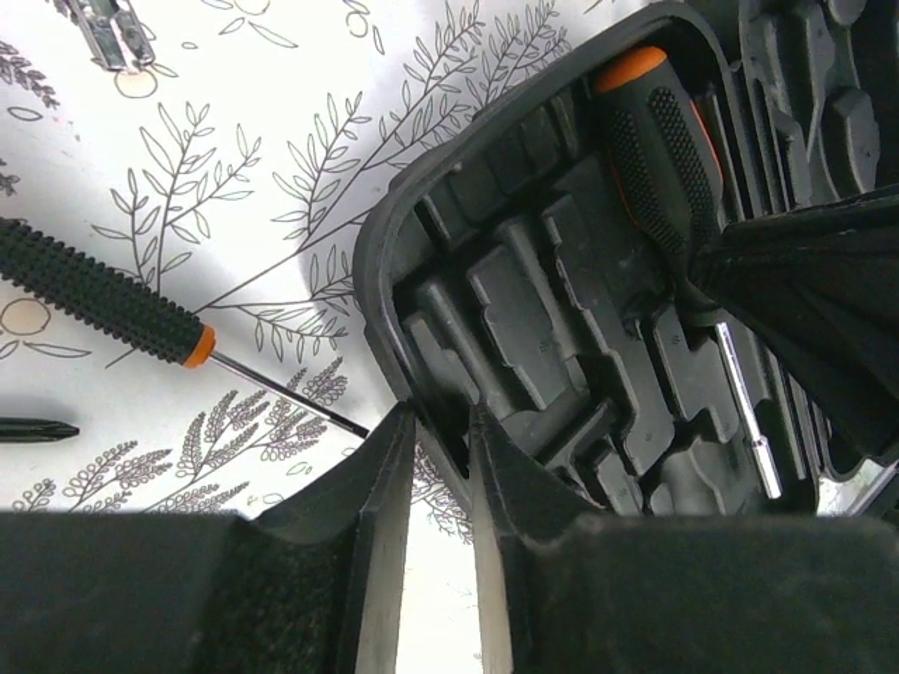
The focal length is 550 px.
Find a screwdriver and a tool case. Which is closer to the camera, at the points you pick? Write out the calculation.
Screwdriver: pixel (94, 294), depth ≈ 11.1 cm
Tool case: pixel (513, 291), depth ≈ 15.0 cm
Depths: 11.1 < 15.0
Answer: screwdriver
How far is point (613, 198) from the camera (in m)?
0.178
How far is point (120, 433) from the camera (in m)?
0.127
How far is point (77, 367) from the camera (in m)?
0.120
